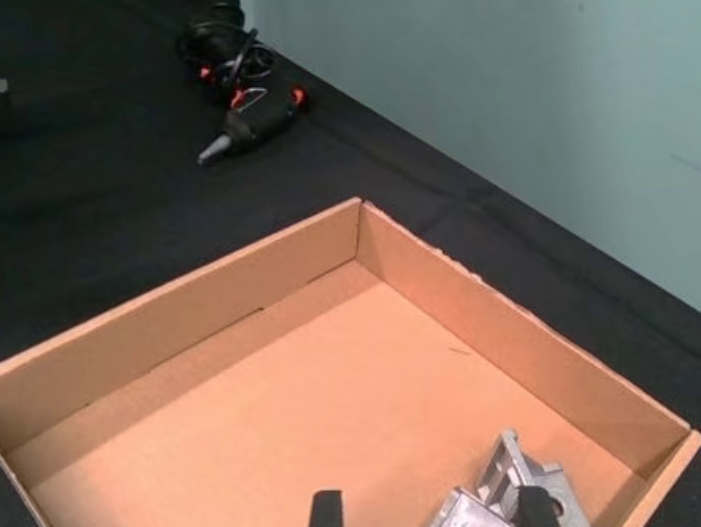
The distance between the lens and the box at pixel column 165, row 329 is 11 in.
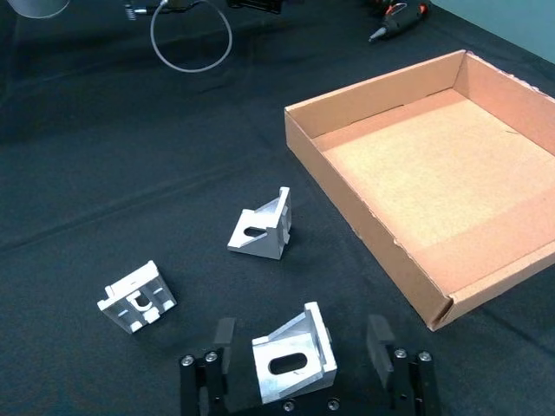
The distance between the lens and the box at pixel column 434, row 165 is 11 in.
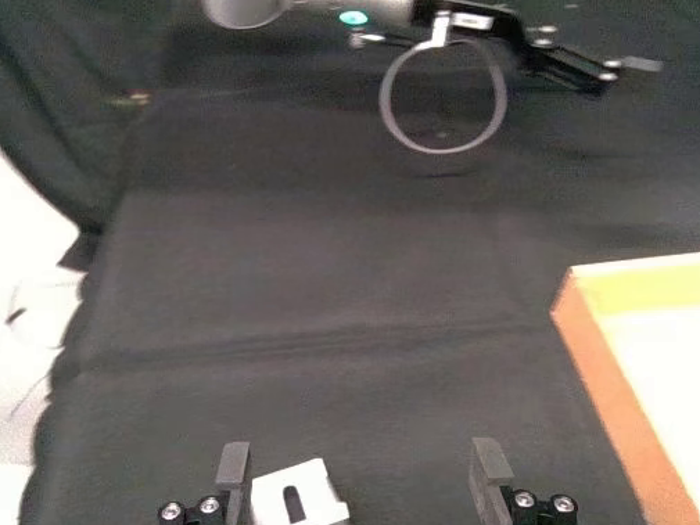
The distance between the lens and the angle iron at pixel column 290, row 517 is 9 in.
